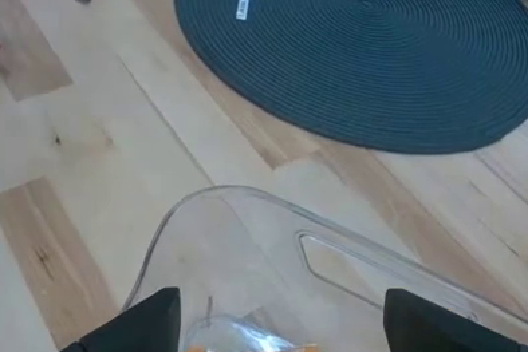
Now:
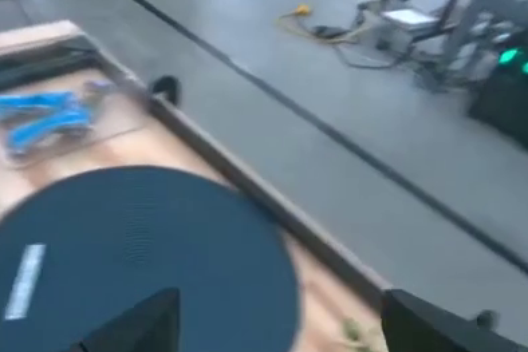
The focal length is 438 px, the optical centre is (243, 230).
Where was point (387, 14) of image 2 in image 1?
out of view
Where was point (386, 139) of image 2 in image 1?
hidden
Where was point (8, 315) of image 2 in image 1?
[238, 15]
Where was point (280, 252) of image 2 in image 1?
[516, 7]
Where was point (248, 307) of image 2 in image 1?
[490, 47]
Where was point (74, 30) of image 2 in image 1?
out of view
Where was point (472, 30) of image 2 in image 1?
out of view
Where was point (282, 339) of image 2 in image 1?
out of view
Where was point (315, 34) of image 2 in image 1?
out of view
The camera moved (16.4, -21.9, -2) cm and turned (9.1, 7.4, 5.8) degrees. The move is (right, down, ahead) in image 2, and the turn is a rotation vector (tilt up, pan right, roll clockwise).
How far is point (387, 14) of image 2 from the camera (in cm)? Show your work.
Match in image 1: out of view, so can't triangulate
Depth ~ 315.8 cm
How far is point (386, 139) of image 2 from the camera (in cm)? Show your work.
Match in image 1: hidden, so can't triangulate
Depth ~ 231.6 cm
